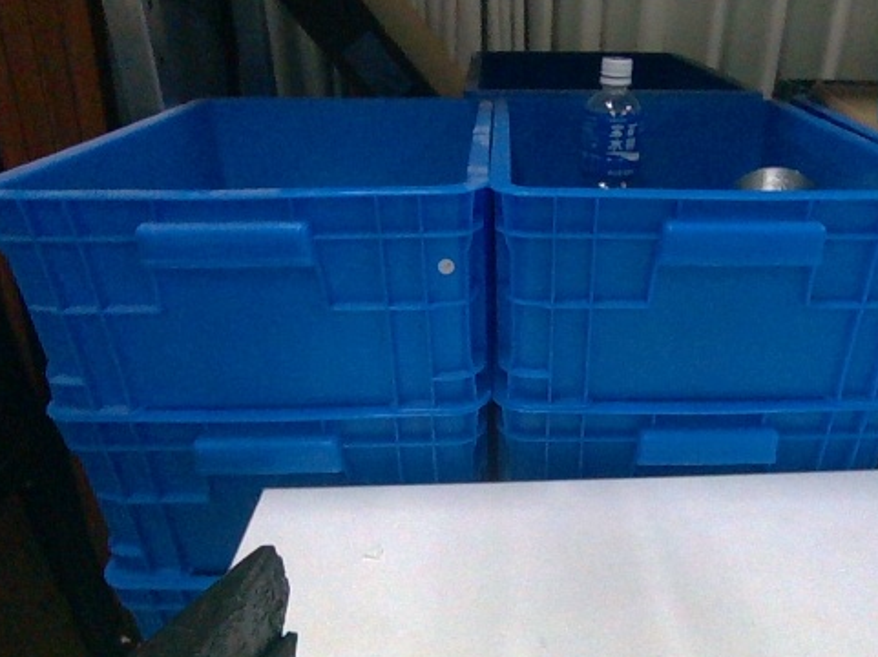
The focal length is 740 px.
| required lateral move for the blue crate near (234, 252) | Left. |
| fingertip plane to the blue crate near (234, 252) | 35.3 cm. |
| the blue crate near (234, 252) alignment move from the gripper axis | 18.4 cm to the left, 7.2 cm down. |
